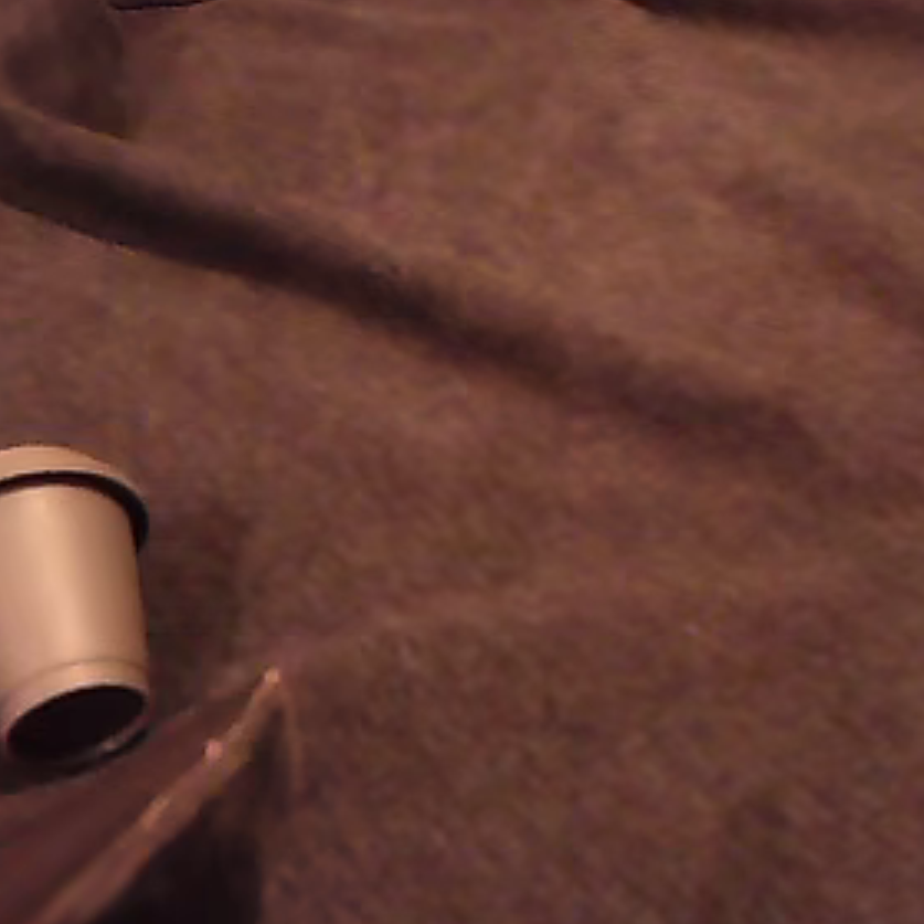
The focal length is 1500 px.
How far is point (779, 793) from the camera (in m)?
0.226
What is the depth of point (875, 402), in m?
0.302
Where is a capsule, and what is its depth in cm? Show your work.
Location: (41, 601)
Edges: (24, 445), (30, 766)
Span in the image = sqrt((30 - 24)**2 + (766 - 445)**2) = 321 px
Physical span ~ 4.8 cm
Depth = focal length * physical span / span in the image = 1500 * 4.8 / 321 = 22.4 cm
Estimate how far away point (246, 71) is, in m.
0.408
